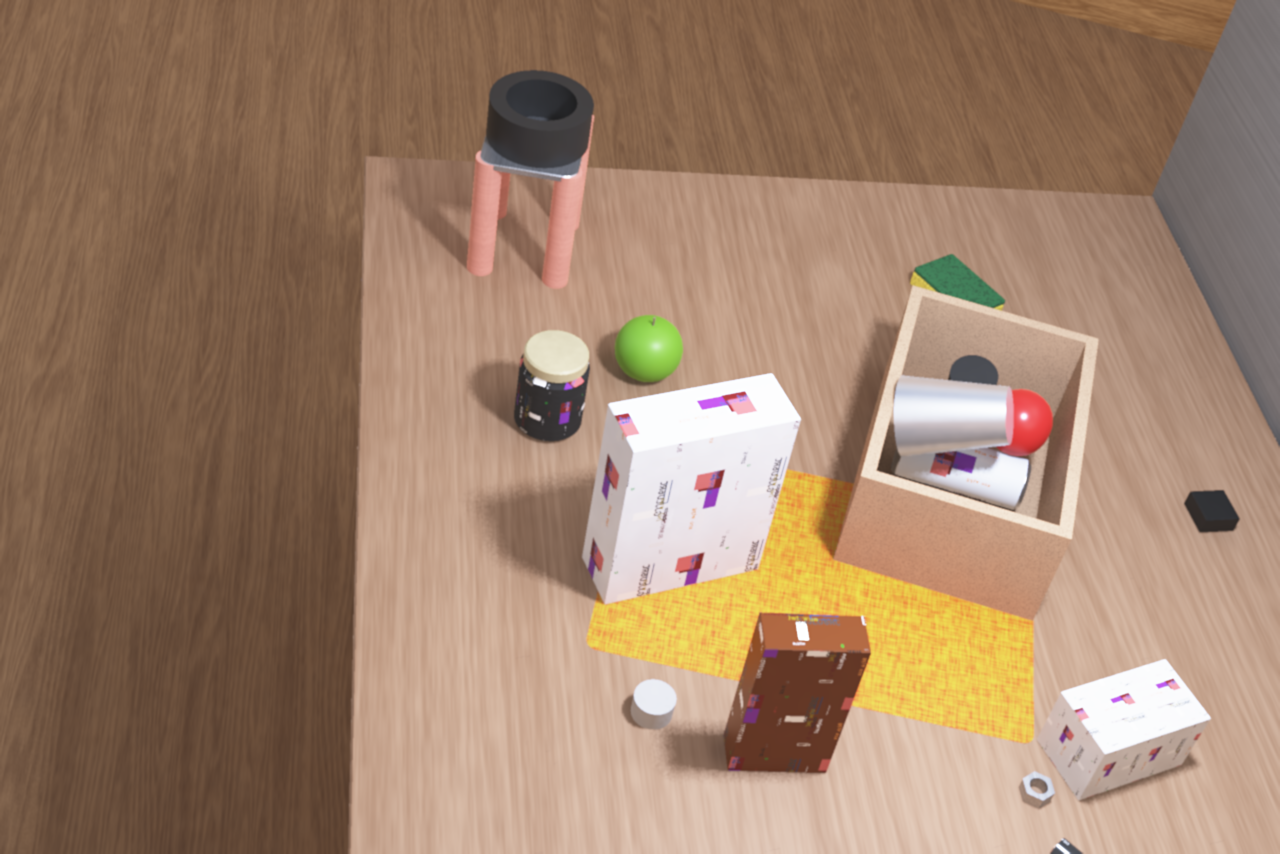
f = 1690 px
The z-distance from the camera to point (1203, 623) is 166 cm.
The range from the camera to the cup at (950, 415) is 163 cm.
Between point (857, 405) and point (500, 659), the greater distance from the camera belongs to point (857, 405).
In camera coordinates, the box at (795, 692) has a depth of 139 cm.
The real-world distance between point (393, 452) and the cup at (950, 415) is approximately 55 cm.
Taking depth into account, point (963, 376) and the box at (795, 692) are 46 cm apart.
